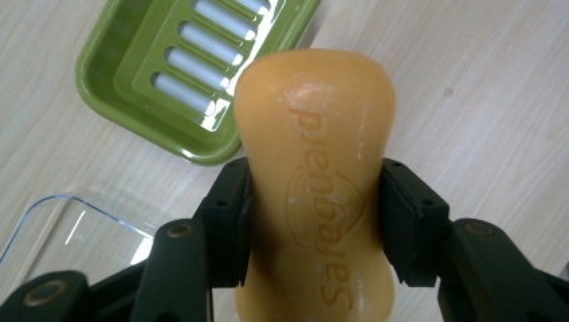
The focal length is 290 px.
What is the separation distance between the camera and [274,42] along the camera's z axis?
0.568ft

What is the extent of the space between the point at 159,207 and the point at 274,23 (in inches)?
5.42

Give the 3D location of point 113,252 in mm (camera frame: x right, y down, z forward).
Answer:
(-111, 60, 188)

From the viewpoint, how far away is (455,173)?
202mm

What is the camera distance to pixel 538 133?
0.205 meters

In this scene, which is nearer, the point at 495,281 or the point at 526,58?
the point at 495,281

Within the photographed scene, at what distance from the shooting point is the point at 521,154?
20.5 centimetres

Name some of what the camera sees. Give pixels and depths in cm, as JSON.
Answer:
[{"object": "glossy lime-green soap dish", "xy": [134, 86], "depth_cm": 17.1}]

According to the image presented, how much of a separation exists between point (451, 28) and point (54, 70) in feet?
0.839

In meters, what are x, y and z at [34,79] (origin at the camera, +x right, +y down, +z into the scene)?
(-0.152, -0.049, 0.176)

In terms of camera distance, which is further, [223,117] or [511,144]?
[511,144]

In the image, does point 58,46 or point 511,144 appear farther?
point 511,144

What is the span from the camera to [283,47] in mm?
154

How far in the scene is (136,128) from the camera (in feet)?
0.496

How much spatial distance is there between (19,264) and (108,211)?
2.55 inches

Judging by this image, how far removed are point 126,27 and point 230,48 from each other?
5.7cm

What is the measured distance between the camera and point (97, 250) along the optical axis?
0.187 meters

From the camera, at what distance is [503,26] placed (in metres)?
0.196
